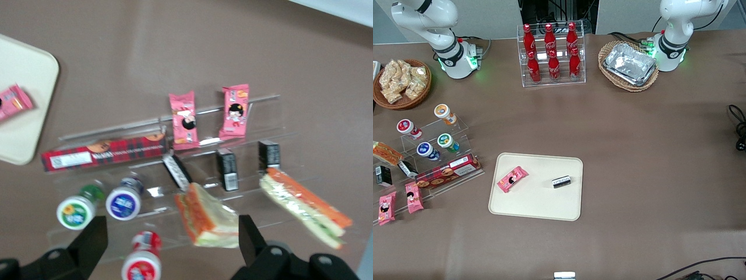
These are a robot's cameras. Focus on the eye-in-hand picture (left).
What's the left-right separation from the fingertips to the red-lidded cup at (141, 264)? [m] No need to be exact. Maybe 0.06 m left.
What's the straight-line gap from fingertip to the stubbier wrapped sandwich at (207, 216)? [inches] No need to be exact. That's about 7 in.
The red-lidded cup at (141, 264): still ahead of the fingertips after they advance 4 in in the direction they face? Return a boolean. True
